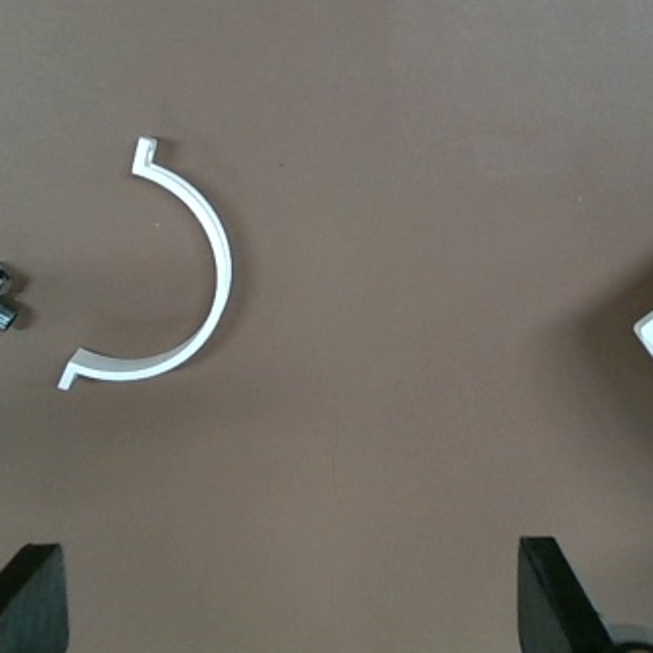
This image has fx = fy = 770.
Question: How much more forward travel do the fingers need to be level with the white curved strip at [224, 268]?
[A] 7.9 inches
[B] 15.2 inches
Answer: [B] 15.2 inches

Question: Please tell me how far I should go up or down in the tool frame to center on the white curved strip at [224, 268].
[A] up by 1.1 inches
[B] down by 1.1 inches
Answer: [A] up by 1.1 inches

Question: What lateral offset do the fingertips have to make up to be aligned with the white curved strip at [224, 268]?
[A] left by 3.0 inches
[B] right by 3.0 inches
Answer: [A] left by 3.0 inches

